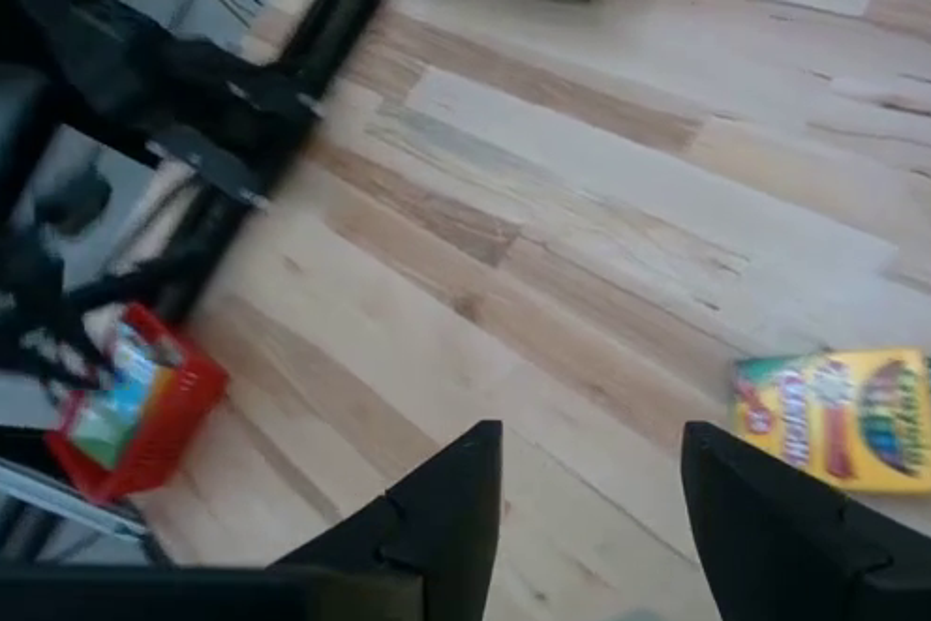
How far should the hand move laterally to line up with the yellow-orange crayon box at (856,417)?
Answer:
15.5 cm to the right.
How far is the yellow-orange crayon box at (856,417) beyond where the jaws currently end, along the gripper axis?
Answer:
18.5 cm.
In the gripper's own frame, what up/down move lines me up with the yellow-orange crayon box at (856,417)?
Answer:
9.2 cm down.
